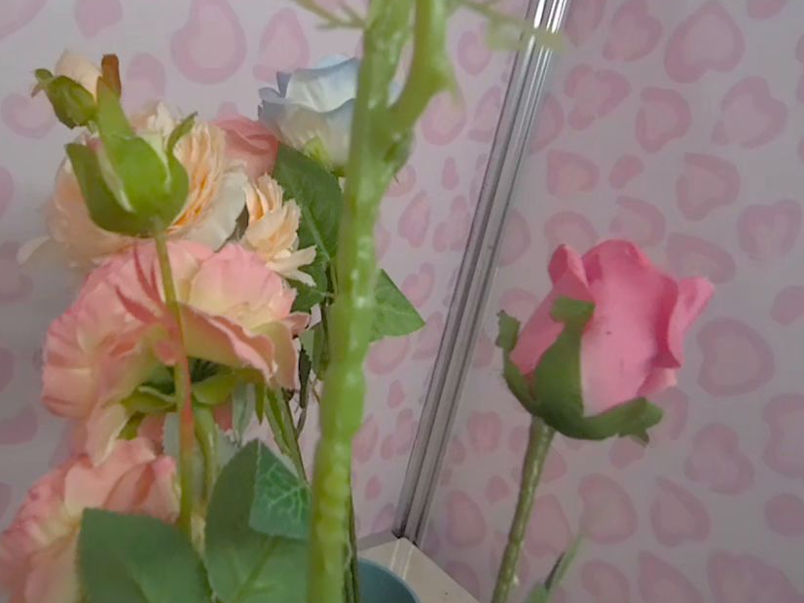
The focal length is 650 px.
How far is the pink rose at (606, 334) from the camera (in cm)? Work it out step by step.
True size ≈ 4.5 cm
Edge pixels: (581, 393), (642, 254)
Size in the image = √((642 − 581)² + (393 − 254)²) = 152 px
Depth = focal length × true size / size in the image = 650 × 4.5 / 152 = 19.2 cm
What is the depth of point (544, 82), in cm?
78.1
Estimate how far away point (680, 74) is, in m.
0.675
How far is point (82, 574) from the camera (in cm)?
15.6
